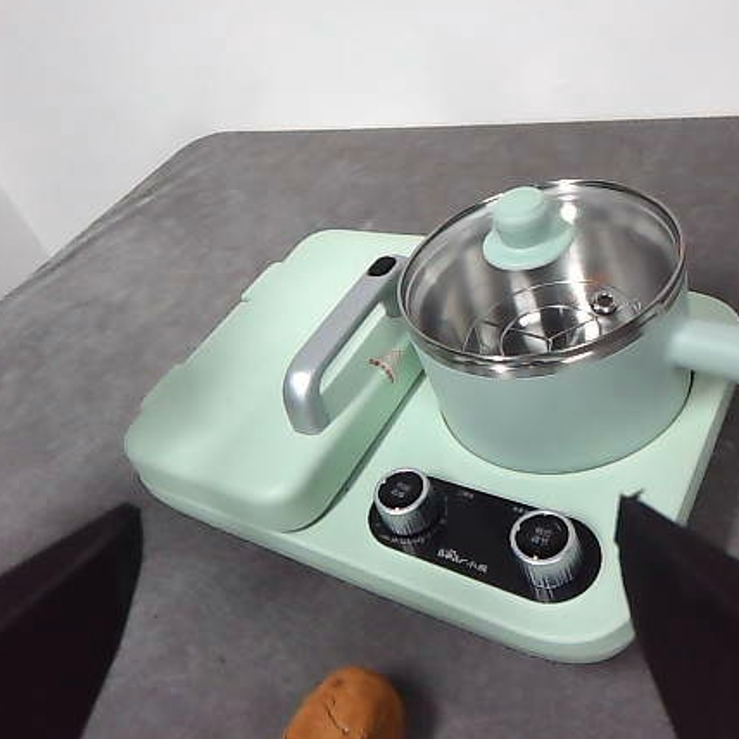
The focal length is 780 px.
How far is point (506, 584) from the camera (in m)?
0.399
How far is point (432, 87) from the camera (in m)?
0.901
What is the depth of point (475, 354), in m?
0.401
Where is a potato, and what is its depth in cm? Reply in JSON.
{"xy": [342, 717], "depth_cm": 38.3}
